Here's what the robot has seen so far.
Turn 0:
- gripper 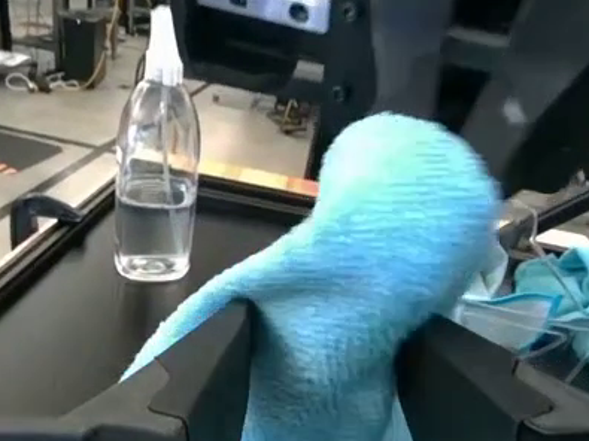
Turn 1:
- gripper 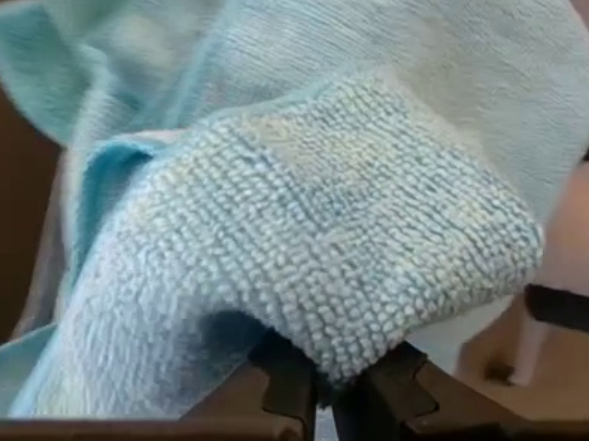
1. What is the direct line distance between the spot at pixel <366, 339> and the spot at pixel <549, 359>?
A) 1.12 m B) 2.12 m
A
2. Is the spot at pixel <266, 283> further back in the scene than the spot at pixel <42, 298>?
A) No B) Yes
A
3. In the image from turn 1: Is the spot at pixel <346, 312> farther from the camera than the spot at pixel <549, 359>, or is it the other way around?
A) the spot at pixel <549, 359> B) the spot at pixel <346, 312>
A
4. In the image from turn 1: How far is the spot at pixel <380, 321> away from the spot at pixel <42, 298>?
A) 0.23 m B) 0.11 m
A
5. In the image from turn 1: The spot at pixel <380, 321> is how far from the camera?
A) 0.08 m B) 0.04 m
A
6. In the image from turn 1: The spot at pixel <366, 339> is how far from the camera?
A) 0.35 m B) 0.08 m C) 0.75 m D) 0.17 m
B
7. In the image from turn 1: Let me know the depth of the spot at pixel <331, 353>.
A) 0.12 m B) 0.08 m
B
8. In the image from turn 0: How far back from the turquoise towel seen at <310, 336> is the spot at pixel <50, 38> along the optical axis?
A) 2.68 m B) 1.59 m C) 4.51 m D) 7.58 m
C
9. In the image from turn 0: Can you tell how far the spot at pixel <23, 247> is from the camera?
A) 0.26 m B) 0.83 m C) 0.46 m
C
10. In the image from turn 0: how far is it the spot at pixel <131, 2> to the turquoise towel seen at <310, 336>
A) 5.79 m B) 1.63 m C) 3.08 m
A
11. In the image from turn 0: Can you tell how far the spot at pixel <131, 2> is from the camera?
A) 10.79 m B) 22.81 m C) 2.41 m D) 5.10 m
D
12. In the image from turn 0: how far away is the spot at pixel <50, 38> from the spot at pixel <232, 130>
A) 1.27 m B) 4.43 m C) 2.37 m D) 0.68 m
C
